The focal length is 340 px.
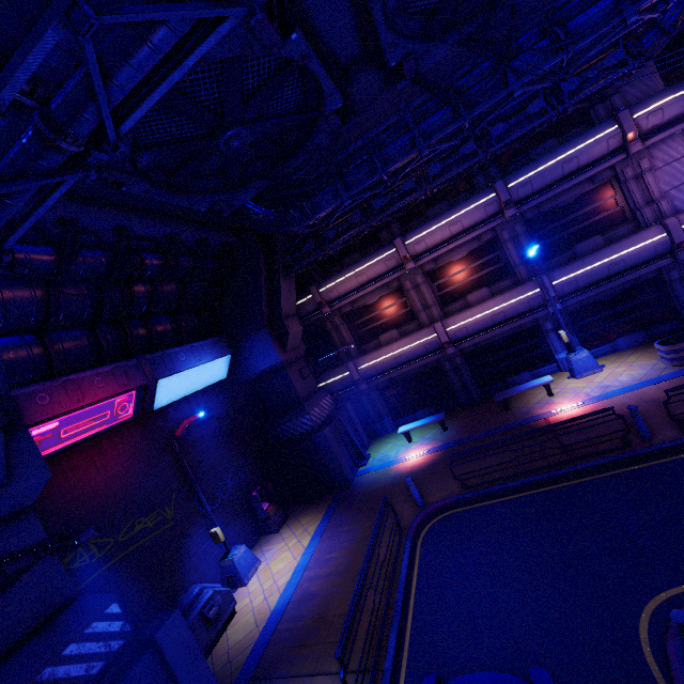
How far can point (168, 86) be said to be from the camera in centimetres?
346

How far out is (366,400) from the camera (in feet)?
64.2

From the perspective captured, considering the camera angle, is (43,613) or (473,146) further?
(473,146)

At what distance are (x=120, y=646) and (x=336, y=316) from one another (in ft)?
49.4

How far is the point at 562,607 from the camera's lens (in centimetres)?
664

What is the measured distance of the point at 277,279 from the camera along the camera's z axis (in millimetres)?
16109

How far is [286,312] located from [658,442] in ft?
46.7

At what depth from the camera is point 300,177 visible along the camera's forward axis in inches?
539

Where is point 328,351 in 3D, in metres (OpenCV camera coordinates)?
(-0.80, 0.54, 20.38)

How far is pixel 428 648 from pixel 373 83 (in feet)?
47.4

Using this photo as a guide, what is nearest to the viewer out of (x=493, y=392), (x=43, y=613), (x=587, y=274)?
(x=43, y=613)

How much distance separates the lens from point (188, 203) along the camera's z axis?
9.38 meters

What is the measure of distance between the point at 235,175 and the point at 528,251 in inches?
459

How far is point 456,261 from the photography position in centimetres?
1734

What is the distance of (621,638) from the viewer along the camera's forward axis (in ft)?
18.9

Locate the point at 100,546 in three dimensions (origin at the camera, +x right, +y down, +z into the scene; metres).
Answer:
(-6.89, 5.85, 9.78)

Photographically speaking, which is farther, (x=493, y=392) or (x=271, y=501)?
(x=493, y=392)

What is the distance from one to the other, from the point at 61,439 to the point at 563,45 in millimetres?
16580

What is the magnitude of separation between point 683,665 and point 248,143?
1275 cm

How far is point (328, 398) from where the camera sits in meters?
18.6

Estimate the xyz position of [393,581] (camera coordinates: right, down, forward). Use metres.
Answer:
(1.36, 6.29, 8.97)

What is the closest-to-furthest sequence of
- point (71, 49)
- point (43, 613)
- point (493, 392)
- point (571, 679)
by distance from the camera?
point (71, 49) → point (571, 679) → point (43, 613) → point (493, 392)

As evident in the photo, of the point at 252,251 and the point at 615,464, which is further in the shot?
the point at 252,251
